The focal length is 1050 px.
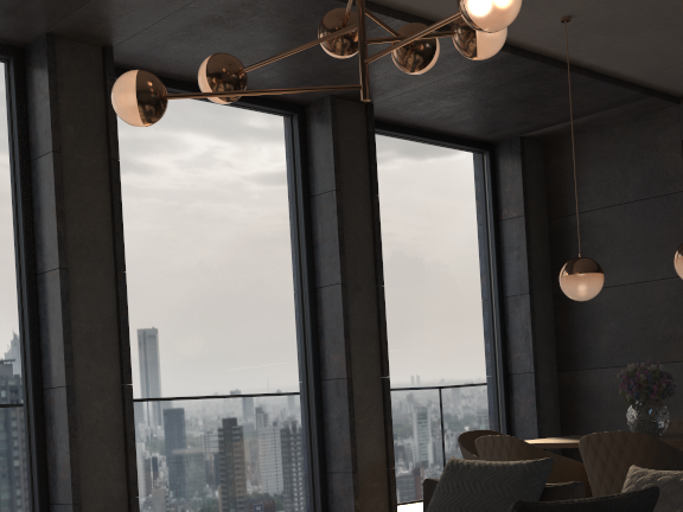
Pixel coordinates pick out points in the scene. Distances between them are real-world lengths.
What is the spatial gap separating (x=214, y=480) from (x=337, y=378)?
1.04 metres

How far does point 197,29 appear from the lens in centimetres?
564

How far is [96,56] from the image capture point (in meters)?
5.80

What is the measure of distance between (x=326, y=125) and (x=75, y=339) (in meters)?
2.29

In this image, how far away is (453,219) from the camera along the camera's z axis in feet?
26.0

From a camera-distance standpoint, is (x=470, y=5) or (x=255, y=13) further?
(x=255, y=13)

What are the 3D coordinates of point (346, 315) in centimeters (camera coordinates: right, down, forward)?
(3, 38, 667)

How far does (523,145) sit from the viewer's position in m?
8.14

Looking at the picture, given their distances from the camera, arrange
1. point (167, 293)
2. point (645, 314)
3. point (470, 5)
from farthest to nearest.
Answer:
point (645, 314)
point (167, 293)
point (470, 5)

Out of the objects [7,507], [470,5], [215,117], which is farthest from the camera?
[215,117]

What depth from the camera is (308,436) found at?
22.0 ft

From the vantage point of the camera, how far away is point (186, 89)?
6438mm

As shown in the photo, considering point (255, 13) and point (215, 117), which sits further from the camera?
point (215, 117)

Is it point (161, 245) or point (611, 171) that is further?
point (611, 171)

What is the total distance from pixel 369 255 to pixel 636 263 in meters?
2.10

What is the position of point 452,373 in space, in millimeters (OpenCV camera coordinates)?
(820, 869, 7685)

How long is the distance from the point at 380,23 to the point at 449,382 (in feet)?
13.8

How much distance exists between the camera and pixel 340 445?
6594 millimetres

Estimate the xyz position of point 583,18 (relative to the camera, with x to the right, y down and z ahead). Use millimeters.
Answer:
(1326, -1284, 5894)

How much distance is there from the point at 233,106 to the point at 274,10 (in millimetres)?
1340

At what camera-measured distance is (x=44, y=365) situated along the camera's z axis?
5503mm

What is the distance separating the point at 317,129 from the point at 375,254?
878 millimetres

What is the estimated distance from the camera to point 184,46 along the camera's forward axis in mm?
5888
